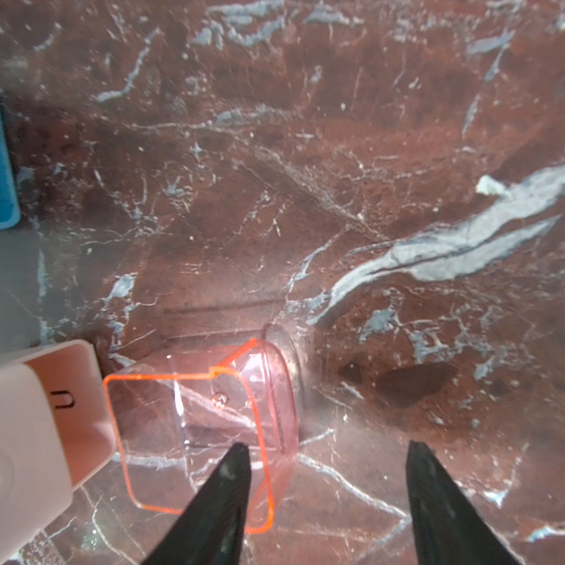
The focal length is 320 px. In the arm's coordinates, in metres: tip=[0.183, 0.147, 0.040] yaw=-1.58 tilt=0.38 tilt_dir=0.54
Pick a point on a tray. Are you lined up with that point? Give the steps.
Tray: at (205, 431)
Spot straight below the gripper: (345, 402)
Error right in the picture ≈ -0.064 m
Error up in the picture ≈ -0.022 m
Picture right, in the arm's axes = (cos(yaw), sin(yaw)) = (cos(-1.58), sin(-1.58)) = (-0.009, -1.000)
Picture up, in the arm's axes = (-sin(yaw), cos(yaw)) = (1.000, -0.009)
Move = error right × picture right + error up × picture up = -0.064 × (-0.009, -1.000) + (-0.022) × (1.000, -0.009) = (-0.021, 0.064) m
Target = tip + move = (0.183, 0.147) + (-0.021, 0.064) = (0.162, 0.211) m
Distance to move = √((-0.021)² + 0.064²) = 0.067 m
Lined up (within 0.02 m)? 0.067 ≥ 0.02, so no
